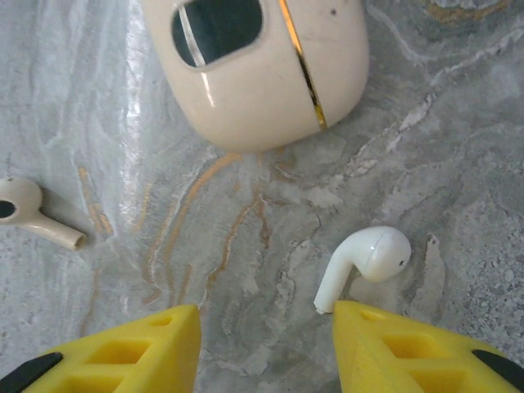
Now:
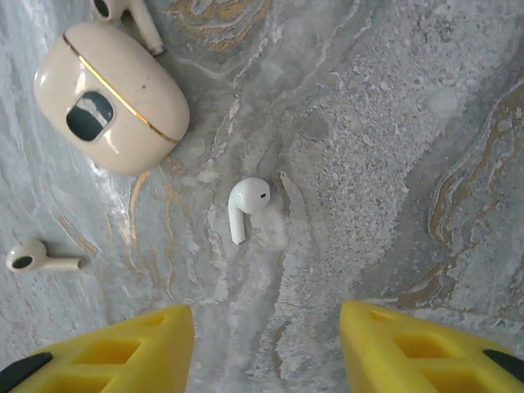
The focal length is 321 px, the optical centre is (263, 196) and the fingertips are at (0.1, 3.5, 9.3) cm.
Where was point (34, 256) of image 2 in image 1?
[21, 205]
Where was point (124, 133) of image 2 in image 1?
[258, 75]
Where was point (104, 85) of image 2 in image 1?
out of view
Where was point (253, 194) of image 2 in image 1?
[393, 255]
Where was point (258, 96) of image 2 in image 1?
[460, 113]
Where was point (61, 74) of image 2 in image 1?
out of view
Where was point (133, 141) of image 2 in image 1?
[266, 96]
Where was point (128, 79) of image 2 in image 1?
out of view
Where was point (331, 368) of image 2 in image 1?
out of view
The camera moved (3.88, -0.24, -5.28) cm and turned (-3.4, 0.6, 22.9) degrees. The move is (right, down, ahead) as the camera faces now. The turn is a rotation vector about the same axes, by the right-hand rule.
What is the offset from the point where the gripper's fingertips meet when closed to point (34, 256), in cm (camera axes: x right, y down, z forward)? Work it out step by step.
Same point in image 1: (21, 205)
Lens distortion: small
Without the rotation = (21, 205) rotated by (3.4, -0.6, -22.9) degrees = (37, 281)
Shift in y = 281 − 256 = 25 px
Pixels from centre = 281 − 196 = 85 px
Depth = (focal length × move down − pixels from centre × move ahead) ÷ shift = (321 × (-0.24) − 85 × (-5.28)) ÷ 25 = (-77.04 − (-448.8)) ÷ 25 = 371.76 ÷ 25 = 14.9 cm
Right of the camera = (x − centre x) × depth ÷ focal length = (34 − 263) × 14.9 ÷ 321 = -10.6 cm
Down from the camera = (y − centre y) × depth ÷ focal length = (256 − 196) × 14.9 ÷ 321 = 2.8 cm
From the fingertips = (right, down, depth) − fingertips = (-10.6, 2.8, 14.9) − (0.1, 3.5, 9.3) = (-10.7, -0.7, 5.6) cm
Between the fingers? no
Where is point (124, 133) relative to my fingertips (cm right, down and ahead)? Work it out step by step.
Same point in image 1: (258, 75)
Lens distortion: small
Without the rotation = (258, 75) rotated by (3.4, -0.6, -22.9) degrees = (203, 66)
Shift in x = 203 − 124 = 79 px
Pixels from centre = 203 − 263 = -60 px
Depth = (focal length × move right − pixels from centre × move ahead) ÷ shift = (321 × 3.88 − (-60) × (-5.28)) ÷ 79 = (1245.48 − 316.8) ÷ 79 = 928.68 ÷ 79 = 11.8 cm
Right of the camera = (x − centre x) × depth ÷ focal length = (124 − 263) × 11.8 ÷ 321 = -5.1 cm
Down from the camera = (y − centre y) × depth ÷ focal length = (133 − 196) × 11.8 ÷ 321 = -2.3 cm
From the fingertips = (right, down, depth) − fingertips = (-5.1, -2.3, 11.8) − (0.1, 3.5, 9.3) = (-5.2, -5.8, 2.5) cm
Between the fingers? no
